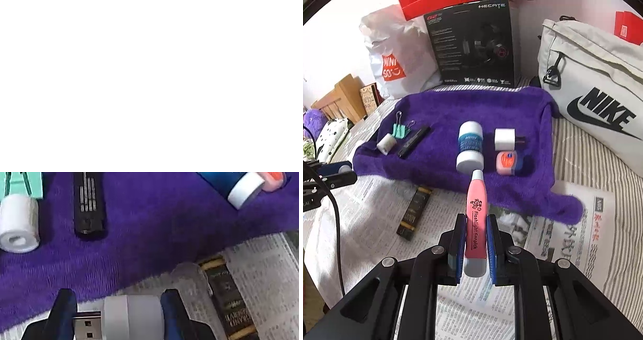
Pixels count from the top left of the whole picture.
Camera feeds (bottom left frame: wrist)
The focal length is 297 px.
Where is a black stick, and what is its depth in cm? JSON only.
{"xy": [90, 196], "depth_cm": 22.4}
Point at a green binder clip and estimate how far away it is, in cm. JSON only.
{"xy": [16, 182], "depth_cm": 22.2}
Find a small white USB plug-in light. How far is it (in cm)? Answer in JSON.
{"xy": [132, 322], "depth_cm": 10.1}
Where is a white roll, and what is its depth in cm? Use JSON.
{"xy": [19, 222], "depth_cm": 18.7}
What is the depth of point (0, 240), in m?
0.187
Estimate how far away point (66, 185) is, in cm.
24.1
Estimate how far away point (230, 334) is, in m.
0.180
